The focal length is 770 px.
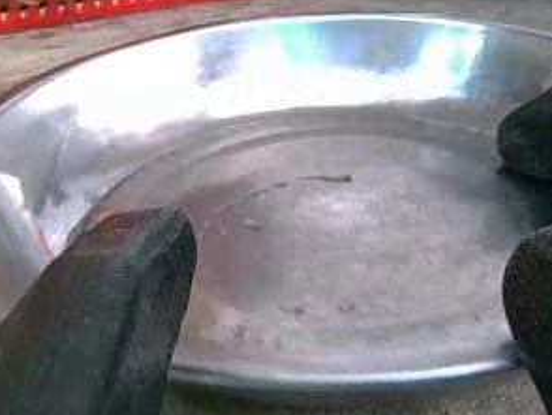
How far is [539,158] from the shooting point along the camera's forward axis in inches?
8.10

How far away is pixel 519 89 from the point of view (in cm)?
23.7

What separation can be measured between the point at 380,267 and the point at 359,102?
0.085 m

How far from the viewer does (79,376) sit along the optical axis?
6.4cm

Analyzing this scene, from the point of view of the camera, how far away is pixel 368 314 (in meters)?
0.170

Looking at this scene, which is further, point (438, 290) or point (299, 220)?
point (299, 220)

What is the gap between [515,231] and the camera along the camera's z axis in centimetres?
19.5

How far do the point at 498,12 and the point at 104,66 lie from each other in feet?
0.711

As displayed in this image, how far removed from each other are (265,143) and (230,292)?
81 mm

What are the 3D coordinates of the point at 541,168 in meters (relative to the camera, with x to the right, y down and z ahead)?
(0.073, -0.011, 0.208)

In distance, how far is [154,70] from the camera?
24.1 cm

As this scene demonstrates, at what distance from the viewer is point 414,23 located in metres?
0.257

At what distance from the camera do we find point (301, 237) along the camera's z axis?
0.197 meters

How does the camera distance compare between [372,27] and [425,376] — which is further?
[372,27]

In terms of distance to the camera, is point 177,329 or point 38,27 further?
point 38,27

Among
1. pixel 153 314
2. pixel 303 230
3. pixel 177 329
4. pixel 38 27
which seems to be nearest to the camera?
pixel 153 314

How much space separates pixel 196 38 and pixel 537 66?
0.363 ft

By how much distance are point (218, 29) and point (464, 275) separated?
0.406 ft

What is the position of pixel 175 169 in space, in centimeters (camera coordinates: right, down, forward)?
(-3.1, -1.2, 23.3)

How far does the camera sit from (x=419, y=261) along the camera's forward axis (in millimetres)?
187

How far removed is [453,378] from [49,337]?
71 mm

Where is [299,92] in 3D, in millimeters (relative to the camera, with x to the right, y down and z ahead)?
(8, -39, 256)

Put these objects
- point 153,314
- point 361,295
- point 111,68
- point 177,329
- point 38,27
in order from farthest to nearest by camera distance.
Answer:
point 38,27 > point 111,68 > point 361,295 > point 177,329 > point 153,314
